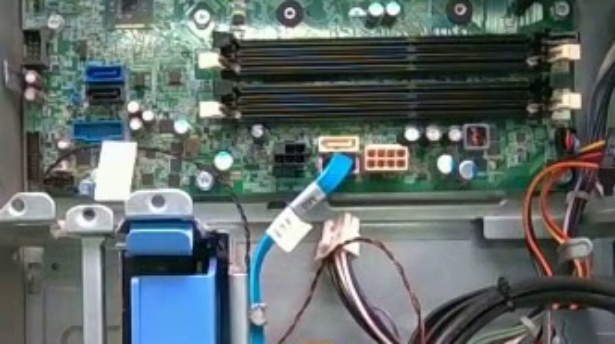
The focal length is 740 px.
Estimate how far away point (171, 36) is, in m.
0.327
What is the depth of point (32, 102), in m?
0.327
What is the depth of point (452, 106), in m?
0.317
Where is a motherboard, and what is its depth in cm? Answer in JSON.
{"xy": [245, 10], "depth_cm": 32.6}
